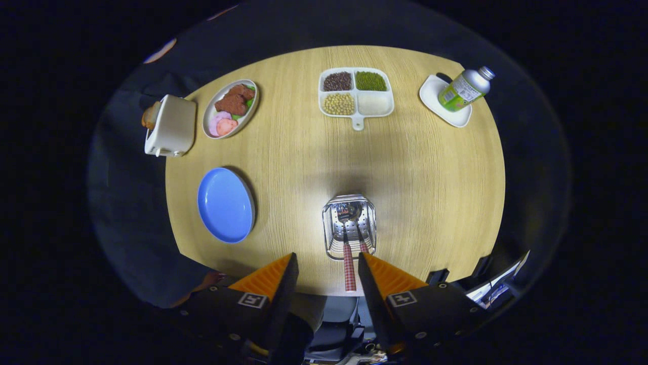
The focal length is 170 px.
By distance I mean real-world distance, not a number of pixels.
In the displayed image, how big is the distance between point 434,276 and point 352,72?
0.567 meters

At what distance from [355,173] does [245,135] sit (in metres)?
0.281

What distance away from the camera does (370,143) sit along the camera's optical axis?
0.295 m

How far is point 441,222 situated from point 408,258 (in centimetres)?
11.0

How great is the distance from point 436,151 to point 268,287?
350 millimetres

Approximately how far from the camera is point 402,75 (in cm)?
26.7

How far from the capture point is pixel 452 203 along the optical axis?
0.885ft

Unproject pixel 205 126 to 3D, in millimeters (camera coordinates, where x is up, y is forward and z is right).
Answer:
(204, 345, -351)

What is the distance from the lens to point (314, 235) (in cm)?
33.0

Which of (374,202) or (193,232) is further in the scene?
(193,232)

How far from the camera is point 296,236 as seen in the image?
1.109 ft

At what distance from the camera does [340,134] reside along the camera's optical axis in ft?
1.001

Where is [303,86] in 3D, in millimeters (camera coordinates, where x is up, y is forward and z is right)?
(274, 315, -58)

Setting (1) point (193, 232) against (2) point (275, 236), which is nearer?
(2) point (275, 236)

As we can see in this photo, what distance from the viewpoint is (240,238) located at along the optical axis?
0.347 meters

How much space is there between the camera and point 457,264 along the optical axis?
26.8 centimetres

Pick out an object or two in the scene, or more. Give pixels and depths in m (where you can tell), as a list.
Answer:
- wire cutlery holder (349, 226)
- red checked handle (349, 268)
- blue plate (226, 205): 0.363 m
- white toaster (170, 125)
- wooden table (415, 167): 0.282 m
- white saucer (457, 117): 0.246 m
